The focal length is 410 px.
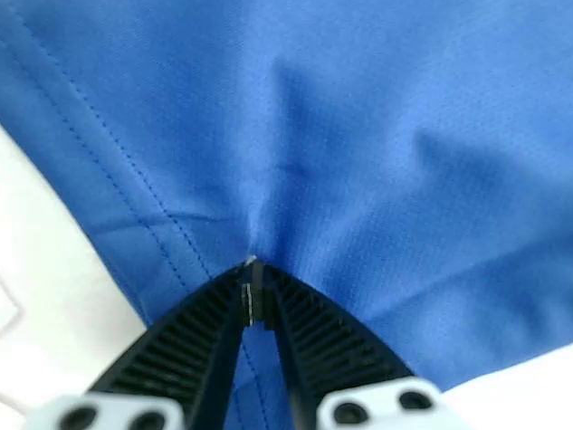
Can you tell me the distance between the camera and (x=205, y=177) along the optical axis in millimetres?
117

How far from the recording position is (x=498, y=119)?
4.61 inches

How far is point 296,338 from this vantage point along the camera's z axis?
9.3cm

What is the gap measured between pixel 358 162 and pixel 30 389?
129 mm

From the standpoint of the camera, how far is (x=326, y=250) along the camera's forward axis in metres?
0.126

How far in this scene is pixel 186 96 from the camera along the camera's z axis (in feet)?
0.360

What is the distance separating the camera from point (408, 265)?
130 millimetres

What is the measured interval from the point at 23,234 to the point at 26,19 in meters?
0.057

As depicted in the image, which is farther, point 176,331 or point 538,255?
point 538,255

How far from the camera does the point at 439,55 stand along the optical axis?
0.113m

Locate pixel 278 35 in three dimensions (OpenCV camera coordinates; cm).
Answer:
(-0.2, -4.7, 10.8)

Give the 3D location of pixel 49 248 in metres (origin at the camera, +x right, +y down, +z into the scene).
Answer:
(-0.068, 0.010, 0.118)

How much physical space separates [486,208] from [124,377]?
108 millimetres

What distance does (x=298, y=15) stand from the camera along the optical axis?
0.106m

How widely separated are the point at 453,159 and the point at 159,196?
85 millimetres

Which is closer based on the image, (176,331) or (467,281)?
(176,331)

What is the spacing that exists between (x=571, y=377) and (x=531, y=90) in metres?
0.089

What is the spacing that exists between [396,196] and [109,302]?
0.302 ft

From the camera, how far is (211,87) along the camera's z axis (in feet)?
0.357

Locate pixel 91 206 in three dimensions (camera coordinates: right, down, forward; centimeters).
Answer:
(-5.4, -0.2, 11.3)
